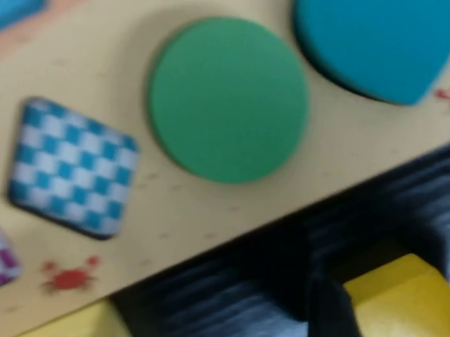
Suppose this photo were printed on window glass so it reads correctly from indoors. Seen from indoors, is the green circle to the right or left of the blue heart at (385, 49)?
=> Left
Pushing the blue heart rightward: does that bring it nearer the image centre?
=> No
